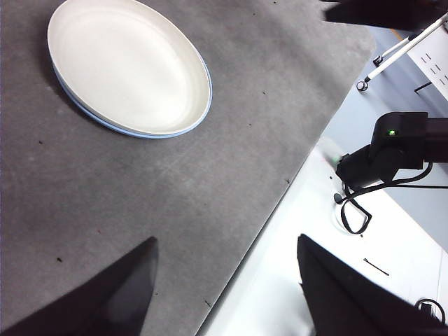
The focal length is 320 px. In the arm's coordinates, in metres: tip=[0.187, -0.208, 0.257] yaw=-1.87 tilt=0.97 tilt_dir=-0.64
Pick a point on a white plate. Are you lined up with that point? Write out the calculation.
White plate: at (127, 66)
Spot straight below the gripper: (123, 312)
Error right in the image ≈ -0.046 m
Error up in the image ≈ 0.292 m
Image right, in the arm's axes = (cos(yaw), sin(yaw)) = (cos(-1.87), sin(-1.87)) = (-0.295, -0.956)
Image up, in the arm's axes = (-sin(yaw), cos(yaw)) = (0.956, -0.295)
Move = error right × image right + error up × image up = -0.046 × (-0.295, -0.956) + 0.292 × (0.956, -0.295) = (0.293, -0.042) m
Goal = tip + move = (0.187, -0.208) + (0.293, -0.042) = (0.480, -0.250) m
Length of the move = √(0.293² + (-0.042)²) = 0.296 m
Lined up (within 0.02 m)? 0.296 ≥ 0.02, so no
